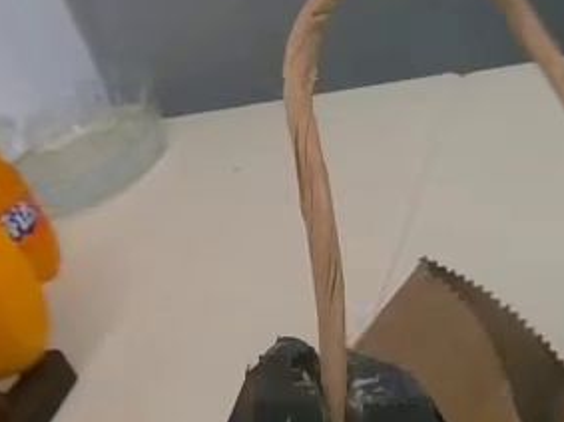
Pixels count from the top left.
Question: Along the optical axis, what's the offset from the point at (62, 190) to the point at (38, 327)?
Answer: -23.7cm

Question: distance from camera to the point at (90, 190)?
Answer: 62.3cm

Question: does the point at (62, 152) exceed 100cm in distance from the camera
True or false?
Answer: false

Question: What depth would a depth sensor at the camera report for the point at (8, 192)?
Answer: 50.7cm

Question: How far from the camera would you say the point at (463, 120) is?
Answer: 54.8cm

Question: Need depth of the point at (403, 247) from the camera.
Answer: 44.4cm

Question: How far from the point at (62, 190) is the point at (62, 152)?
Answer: 3.0cm

